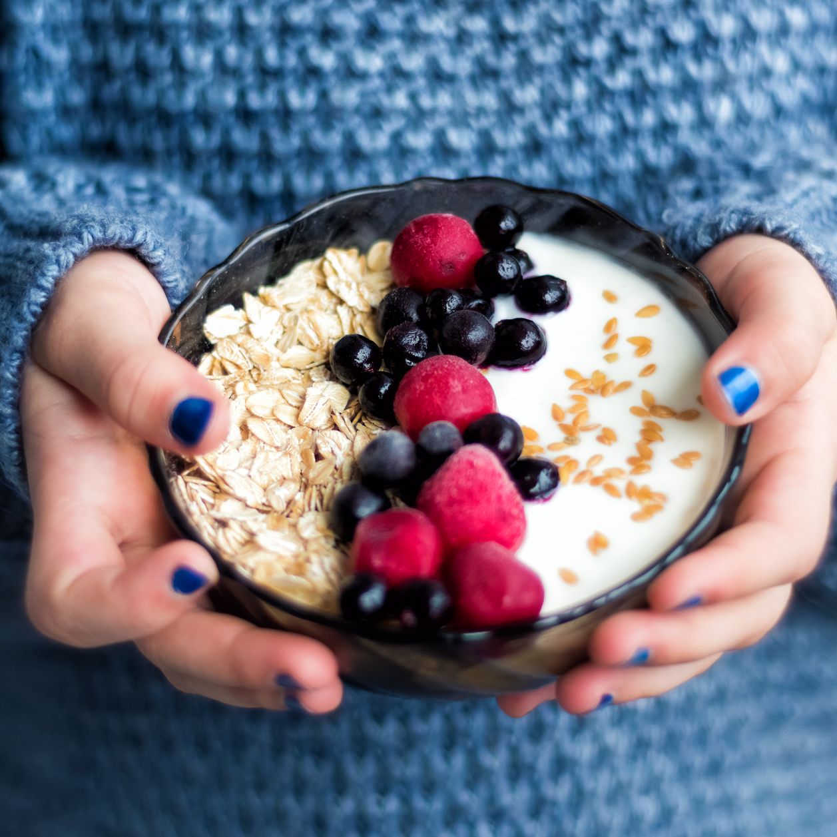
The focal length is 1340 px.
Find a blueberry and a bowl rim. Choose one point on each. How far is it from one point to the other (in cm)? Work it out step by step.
Blueberry: at (421, 604), depth ~ 28.7 cm
Bowl rim: at (448, 636), depth ~ 27.8 cm
Difference in the image plane ~ 0.8 cm
Depth difference = 28.7 - 27.8 = 0.9 cm
Total distance = sqrt(difference in the image plane**2 + depth difference**2) = sqrt(0.8**2 + 0.9**2) = 1.2 cm
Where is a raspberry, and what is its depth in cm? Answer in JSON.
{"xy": [474, 501], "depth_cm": 30.6}
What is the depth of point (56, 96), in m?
0.46
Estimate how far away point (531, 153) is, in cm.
45.7
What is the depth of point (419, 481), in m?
0.32
